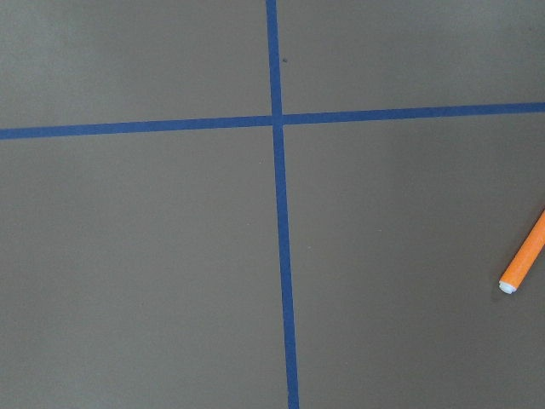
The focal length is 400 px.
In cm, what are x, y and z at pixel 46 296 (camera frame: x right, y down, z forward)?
(-21.6, 8.6, 37.6)

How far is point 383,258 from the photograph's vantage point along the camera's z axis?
1.256ft

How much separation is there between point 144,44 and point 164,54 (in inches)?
0.90

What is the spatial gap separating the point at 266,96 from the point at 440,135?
178 millimetres

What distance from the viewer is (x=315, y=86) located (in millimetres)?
396

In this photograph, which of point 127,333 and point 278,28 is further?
point 278,28

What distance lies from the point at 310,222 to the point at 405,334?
0.140m

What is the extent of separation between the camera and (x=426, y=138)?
15.48 inches

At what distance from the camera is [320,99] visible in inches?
15.56

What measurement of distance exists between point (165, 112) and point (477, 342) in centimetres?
37.5

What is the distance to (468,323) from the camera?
379mm

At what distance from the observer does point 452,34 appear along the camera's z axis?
0.403m

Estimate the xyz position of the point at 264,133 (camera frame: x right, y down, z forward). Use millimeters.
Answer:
(-8, -72, 392)

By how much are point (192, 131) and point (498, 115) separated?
0.307m

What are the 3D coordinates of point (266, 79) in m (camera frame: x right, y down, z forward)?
(-0.006, -0.127, 0.396)

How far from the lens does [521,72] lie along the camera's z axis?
400mm

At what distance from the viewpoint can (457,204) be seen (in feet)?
1.272

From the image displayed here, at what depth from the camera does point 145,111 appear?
392 millimetres

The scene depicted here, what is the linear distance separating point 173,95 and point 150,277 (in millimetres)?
180
